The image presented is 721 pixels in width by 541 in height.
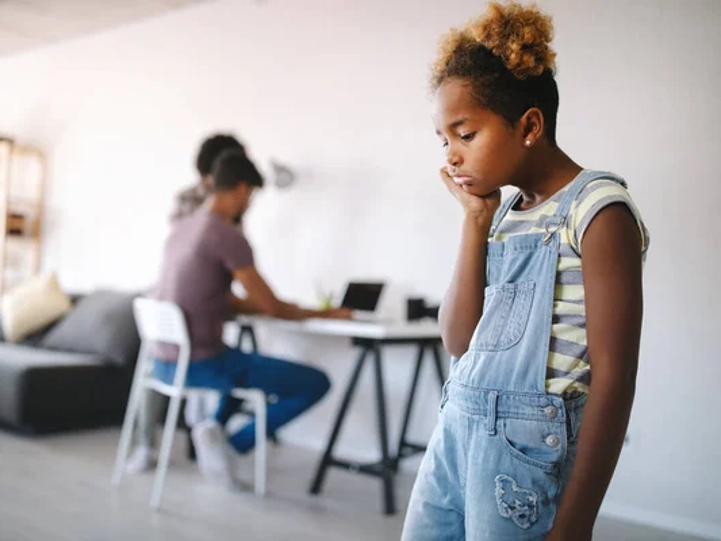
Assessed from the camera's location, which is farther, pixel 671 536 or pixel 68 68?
pixel 68 68

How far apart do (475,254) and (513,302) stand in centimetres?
12

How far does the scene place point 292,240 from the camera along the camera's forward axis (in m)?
3.99

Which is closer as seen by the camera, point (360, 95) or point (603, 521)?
point (603, 521)

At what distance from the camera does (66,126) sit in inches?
211

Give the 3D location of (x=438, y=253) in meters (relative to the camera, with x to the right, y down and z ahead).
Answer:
(0.35, -0.08, 3.36)

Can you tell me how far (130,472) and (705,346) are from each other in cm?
236

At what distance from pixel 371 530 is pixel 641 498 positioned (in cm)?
103

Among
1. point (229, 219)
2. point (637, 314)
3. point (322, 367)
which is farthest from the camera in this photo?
point (322, 367)

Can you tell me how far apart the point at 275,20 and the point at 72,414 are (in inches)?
92.7

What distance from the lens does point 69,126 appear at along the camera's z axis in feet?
17.5

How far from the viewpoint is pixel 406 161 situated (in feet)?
11.5

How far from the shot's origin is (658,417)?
2.74 meters

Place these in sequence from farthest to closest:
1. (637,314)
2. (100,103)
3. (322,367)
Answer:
(100,103) → (322,367) → (637,314)

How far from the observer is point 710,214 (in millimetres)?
2643

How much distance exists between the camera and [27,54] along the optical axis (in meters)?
5.71

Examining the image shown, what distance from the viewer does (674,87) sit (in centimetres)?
271

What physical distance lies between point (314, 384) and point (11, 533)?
1262mm

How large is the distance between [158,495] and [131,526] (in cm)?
24

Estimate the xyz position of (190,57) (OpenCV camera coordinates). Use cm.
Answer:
(-103, -129, 451)

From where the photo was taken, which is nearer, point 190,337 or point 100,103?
point 190,337

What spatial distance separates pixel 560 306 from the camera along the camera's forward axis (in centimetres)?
91

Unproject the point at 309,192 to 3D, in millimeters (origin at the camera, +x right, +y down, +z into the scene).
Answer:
(-270, -409, 3916)
